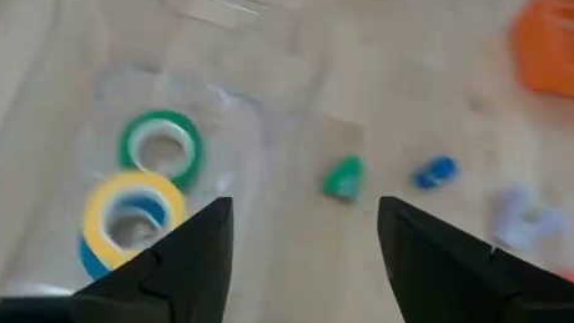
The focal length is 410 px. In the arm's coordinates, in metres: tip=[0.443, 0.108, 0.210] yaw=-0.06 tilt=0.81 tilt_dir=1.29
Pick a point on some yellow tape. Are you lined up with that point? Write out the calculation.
Yellow tape: at (129, 183)
Going straight down, the gripper lands at: (217, 282)
Error right in the picture ≈ -0.064 m
Error up in the picture ≈ 0.051 m
Picture right, in the arm's axes = (cos(yaw), sin(yaw)) = (cos(-0.06), sin(-0.06)) = (0.998, -0.060)
Picture up, in the arm's axes = (-sin(yaw), cos(yaw)) = (0.060, 0.998)
Move = error right × picture right + error up × picture up = -0.064 × (0.998, -0.060) + 0.051 × (0.060, 0.998) = (-0.061, 0.055) m
Target = tip + move = (0.443, 0.108) + (-0.061, 0.055) = (0.382, 0.163) m
Distance to move = √((-0.061)² + 0.055²) = 0.082 m
Lined up (within 0.02 m)? 0.082 ≥ 0.02, so no
